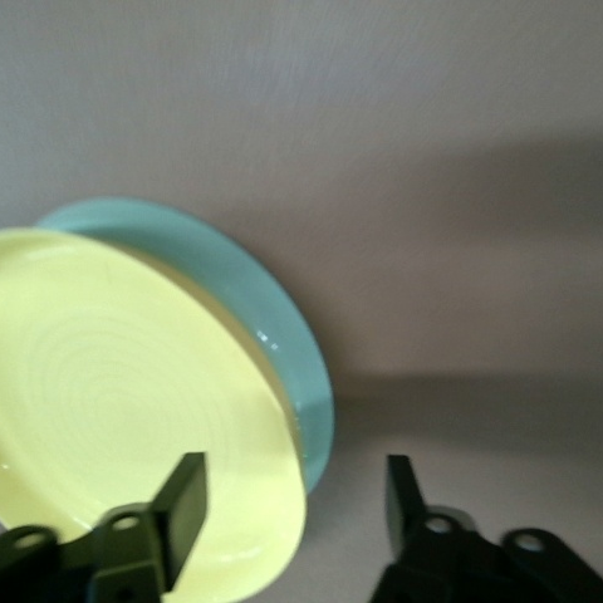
Query: What do the fingertips have to move, sideways, up/down and forward/back, to reach the yellow plate at (82, 371)?
Result: 0.101 m left, 0.023 m up and 0.057 m forward
